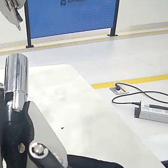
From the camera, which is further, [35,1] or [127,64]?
[35,1]

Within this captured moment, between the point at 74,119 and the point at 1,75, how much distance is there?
329mm

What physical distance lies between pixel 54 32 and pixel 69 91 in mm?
2792

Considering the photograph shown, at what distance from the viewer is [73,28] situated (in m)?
3.19

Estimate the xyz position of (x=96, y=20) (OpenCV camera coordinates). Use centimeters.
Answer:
(18.8, -104.6, 327.1)

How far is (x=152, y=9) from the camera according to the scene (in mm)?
3629

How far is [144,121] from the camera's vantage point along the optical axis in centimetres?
137.2

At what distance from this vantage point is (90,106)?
44.2 centimetres

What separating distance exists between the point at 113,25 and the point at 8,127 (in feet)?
11.39

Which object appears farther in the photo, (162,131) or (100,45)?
(100,45)

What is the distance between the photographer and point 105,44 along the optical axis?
2.99 meters

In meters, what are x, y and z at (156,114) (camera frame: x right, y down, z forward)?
(0.464, 0.210, 1.371)

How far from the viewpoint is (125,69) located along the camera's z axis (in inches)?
85.46

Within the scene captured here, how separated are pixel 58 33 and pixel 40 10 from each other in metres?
0.50

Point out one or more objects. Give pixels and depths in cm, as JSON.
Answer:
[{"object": "lock", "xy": [16, 81], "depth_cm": 12.0}]

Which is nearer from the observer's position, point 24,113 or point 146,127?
point 24,113

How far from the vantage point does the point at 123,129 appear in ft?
1.24

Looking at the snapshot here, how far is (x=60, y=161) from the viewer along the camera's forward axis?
0.09 meters
